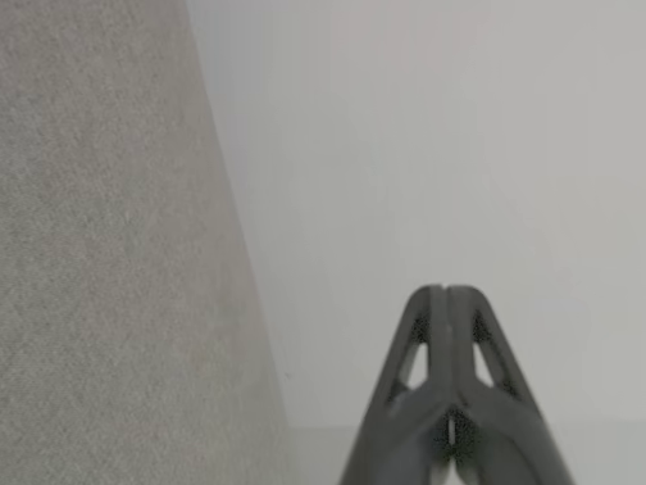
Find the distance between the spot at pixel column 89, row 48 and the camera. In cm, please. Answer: I'd estimate 27.2 cm.
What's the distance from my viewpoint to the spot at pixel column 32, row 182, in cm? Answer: I'd say 23.8 cm.
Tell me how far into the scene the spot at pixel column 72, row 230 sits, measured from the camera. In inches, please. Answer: That's 10.2 in.
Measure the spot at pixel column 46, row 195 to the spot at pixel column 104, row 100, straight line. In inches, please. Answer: Approximately 2.3 in.
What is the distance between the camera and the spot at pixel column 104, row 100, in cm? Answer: About 28.2 cm from the camera.
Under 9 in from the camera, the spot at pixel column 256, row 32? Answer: No.
